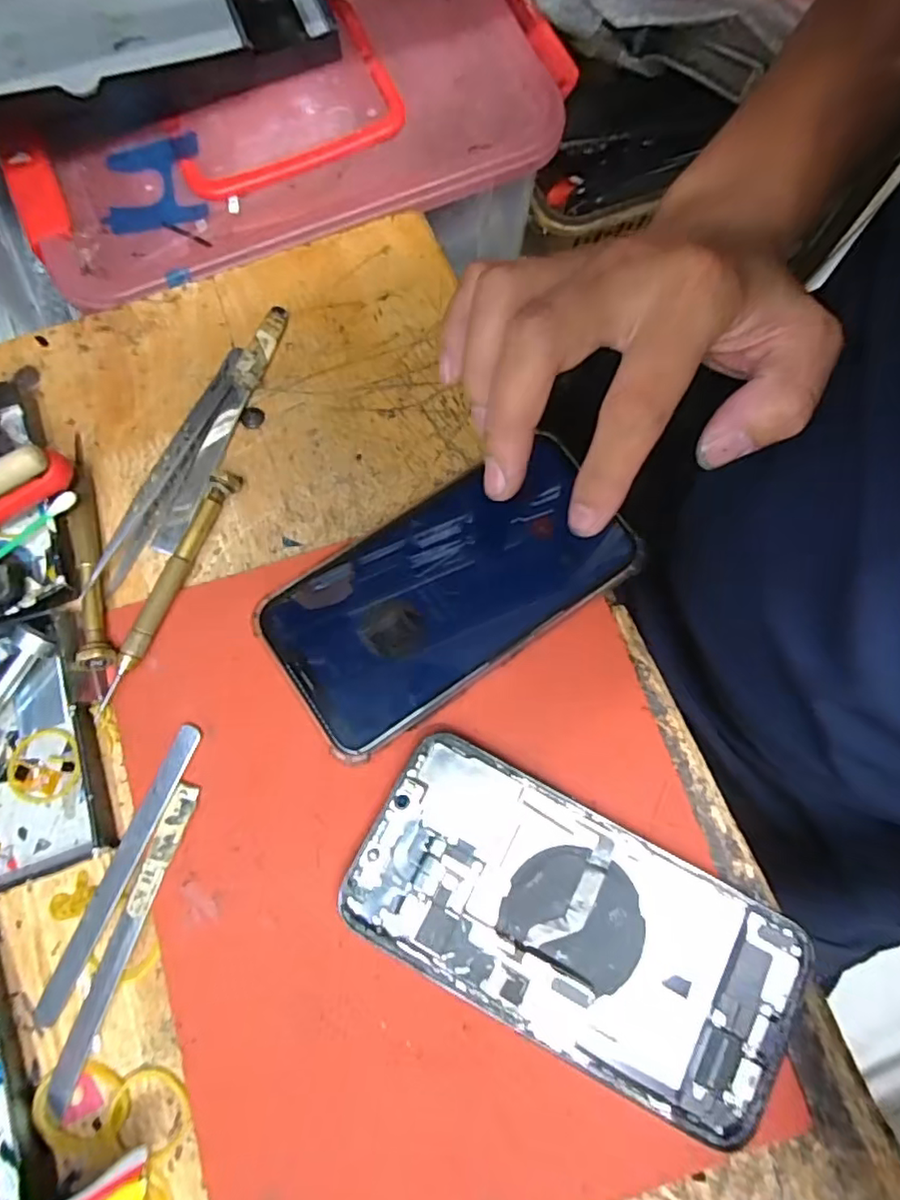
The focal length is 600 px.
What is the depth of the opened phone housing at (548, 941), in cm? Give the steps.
Edge pixels: (378, 814), (786, 1053)
True size across the view ≈ 17.2 cm
Apparent size = √((786 - 378)² + (1053 - 814)²) = 473 px
Depth = focal length × true size / apparent size = 600 × 17.2 / 473 = 21.8 cm
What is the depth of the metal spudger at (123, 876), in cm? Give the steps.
Edge pixels: (194, 726), (38, 1028)
True size across the view ≈ 12.7 cm
Apparent size = √((194 - 38)² + (1028 - 726)²) = 340 px
Depth = focal length × true size / apparent size = 600 × 12.7 / 340 = 22.4 cm
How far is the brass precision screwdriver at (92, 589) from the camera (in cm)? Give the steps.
Edge pixels: (80, 437), (84, 667)
True size across the view ≈ 9.6 cm
Apparent size = √((84 - 80)² + (667 - 437)²) = 230 px
Depth = focal length × true size / apparent size = 600 × 9.6 / 230 = 25.0 cm
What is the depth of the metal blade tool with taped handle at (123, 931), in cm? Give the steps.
Edge pixels: (190, 783), (51, 1115)
True size across the view ≈ 13.1 cm
Apparent size = √((190 - 51)² + (1115 - 783)²) = 360 px
Depth = focal length × true size / apparent size = 600 × 13.1 / 360 = 21.8 cm
